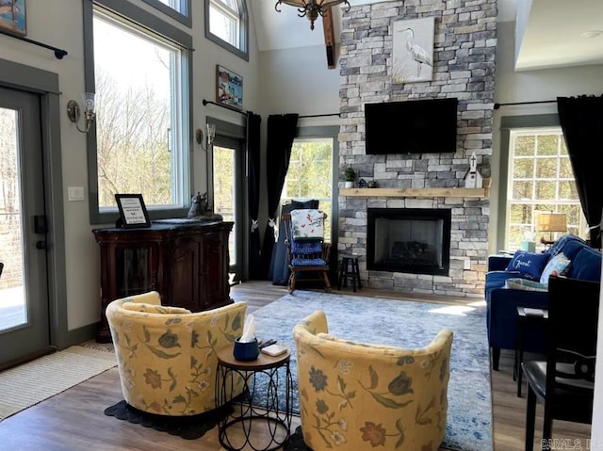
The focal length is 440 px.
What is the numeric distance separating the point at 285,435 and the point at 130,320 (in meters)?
1.04

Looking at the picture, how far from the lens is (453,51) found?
550 cm

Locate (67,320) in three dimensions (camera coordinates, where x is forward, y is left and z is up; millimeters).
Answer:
(3654, 1957, -795)

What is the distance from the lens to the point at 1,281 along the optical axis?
327 centimetres

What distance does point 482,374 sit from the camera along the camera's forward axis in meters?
3.22

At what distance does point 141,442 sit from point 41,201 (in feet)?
7.12

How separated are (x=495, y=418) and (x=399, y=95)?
4.27 meters

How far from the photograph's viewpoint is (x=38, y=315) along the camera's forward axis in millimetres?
3504

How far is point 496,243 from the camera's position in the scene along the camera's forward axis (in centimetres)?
577

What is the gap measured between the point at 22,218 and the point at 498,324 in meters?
3.70

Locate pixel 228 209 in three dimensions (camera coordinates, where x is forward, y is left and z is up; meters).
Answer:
(6.32, 1.06, 0.23)

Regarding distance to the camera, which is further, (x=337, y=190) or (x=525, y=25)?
(x=337, y=190)

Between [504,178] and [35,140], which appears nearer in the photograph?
[35,140]

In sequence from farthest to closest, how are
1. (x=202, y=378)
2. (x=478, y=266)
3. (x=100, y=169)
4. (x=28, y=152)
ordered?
1. (x=478, y=266)
2. (x=100, y=169)
3. (x=28, y=152)
4. (x=202, y=378)

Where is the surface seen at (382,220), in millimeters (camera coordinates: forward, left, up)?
(6082, -1121, 66)

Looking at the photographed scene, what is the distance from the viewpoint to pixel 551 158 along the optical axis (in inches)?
218

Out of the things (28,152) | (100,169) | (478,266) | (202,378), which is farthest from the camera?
(478,266)

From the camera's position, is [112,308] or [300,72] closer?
[112,308]

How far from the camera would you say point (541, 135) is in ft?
18.2

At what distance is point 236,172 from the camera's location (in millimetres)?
6473

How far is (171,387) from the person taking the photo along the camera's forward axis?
2.36m

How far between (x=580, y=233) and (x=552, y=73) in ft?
6.62

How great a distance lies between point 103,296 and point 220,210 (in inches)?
98.5
